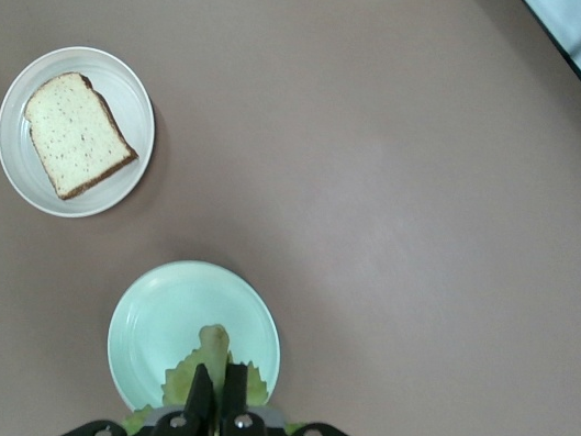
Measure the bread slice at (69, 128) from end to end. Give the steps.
Real size ~ 13.7 cm
Opposite edges: (43, 85), (100, 180)
Size in the image = sqrt((100 - 43)**2 + (180 - 85)**2) = 111 px
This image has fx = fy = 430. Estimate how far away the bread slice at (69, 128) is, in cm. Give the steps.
Depth = focal length * real size / size in the image = 430 * 13.7 / 111 = 53.1 cm
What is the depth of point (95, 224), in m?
0.52
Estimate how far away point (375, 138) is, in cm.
47.0
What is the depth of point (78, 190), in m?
0.51
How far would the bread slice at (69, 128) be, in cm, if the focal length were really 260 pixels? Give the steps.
Depth = focal length * real size / size in the image = 260 * 13.7 / 111 = 32.1 cm
